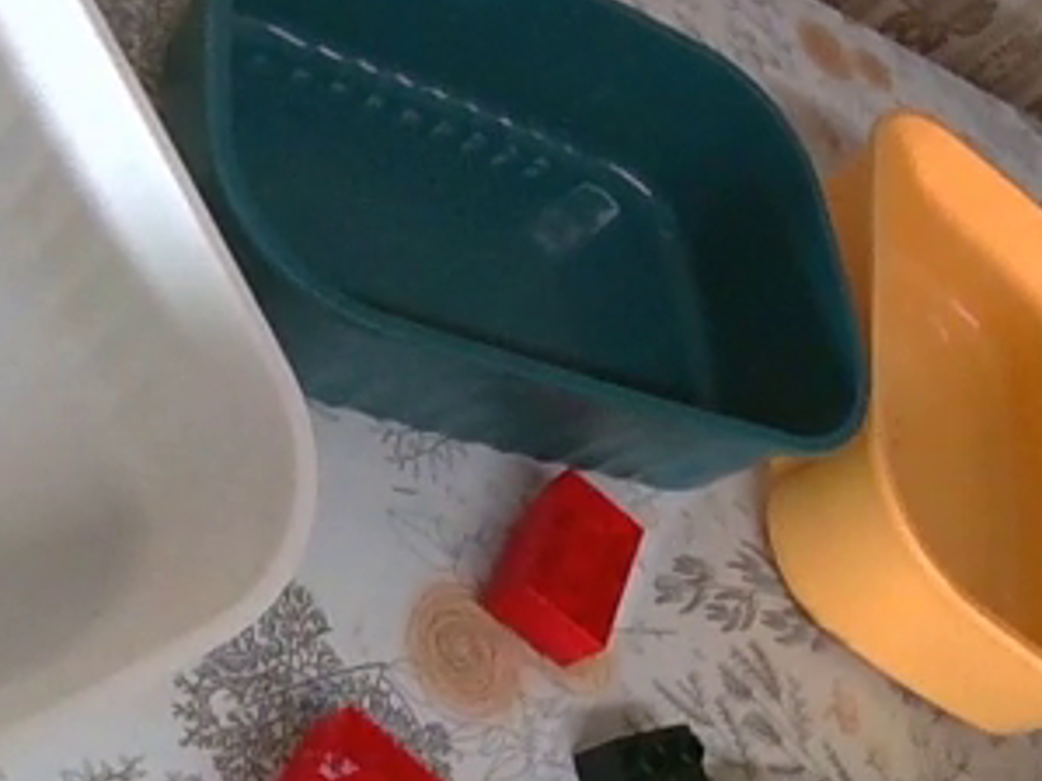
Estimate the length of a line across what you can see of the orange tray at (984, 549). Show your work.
Physical span: about 25.0 cm
Edges: (908, 117), (997, 731)
Span in pixels = sqrt((997 - 908)^2 + (731 - 117)^2) = 620 px
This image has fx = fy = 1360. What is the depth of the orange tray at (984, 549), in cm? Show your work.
Distance from the camera = focal length * physical span / span in pixels = 1360 * 25.0 / 620 = 54.8 cm
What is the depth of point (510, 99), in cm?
49.7
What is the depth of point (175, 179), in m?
0.319
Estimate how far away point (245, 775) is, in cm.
32.9
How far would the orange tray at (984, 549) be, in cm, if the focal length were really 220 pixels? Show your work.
Distance from the camera = focal length * physical span / span in pixels = 220 * 25.0 / 620 = 8.9 cm
